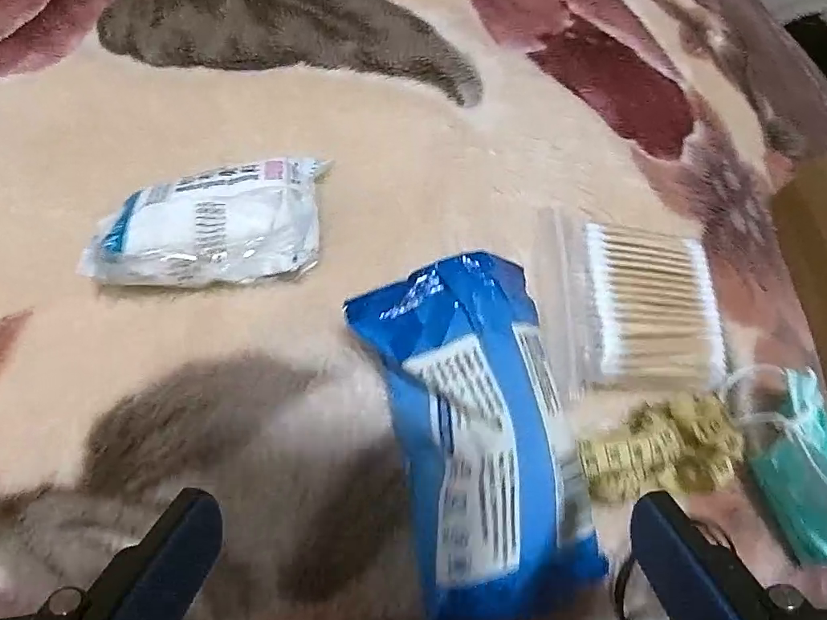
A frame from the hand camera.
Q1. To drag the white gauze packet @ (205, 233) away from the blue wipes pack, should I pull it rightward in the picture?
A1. No.

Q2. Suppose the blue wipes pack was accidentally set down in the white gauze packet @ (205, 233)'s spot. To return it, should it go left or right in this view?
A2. Right.

